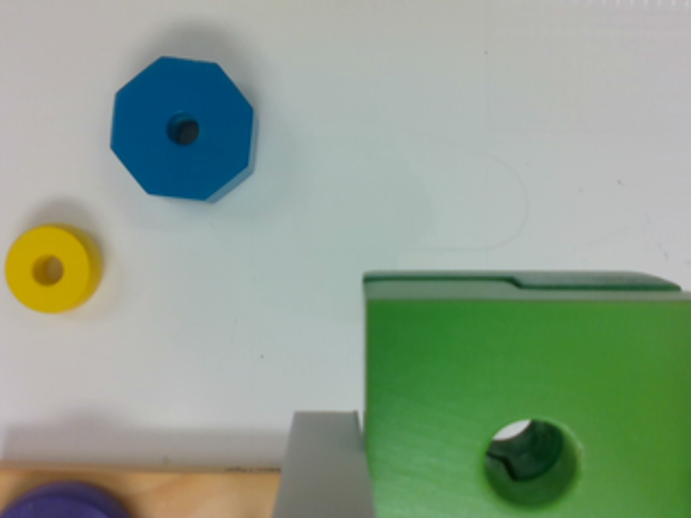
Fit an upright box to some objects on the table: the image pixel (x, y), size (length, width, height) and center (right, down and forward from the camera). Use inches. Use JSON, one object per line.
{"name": "blue octagonal block", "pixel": [182, 128], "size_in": [2.7, 2.7, 1.1], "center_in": [-3.3, -2.6, 13.8]}
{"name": "yellow round block", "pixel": [50, 268], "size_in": [1.8, 1.8, 0.7], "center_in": [-6.0, 0.2, 14.0]}

